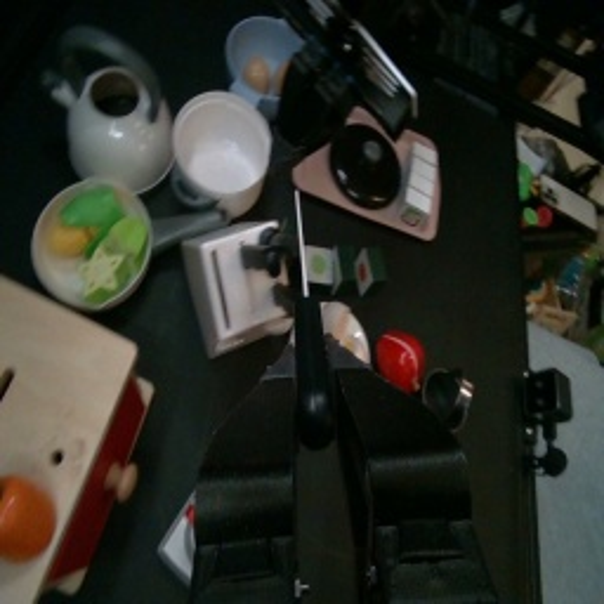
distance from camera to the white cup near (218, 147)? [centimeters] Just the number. 47.6
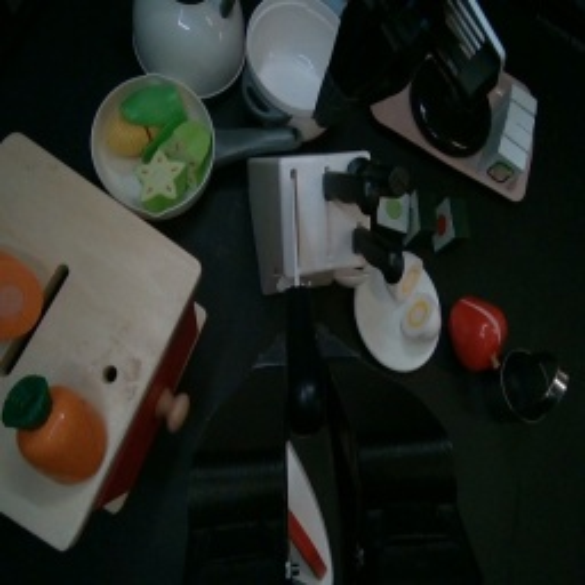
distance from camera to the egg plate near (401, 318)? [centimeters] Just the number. 35.9
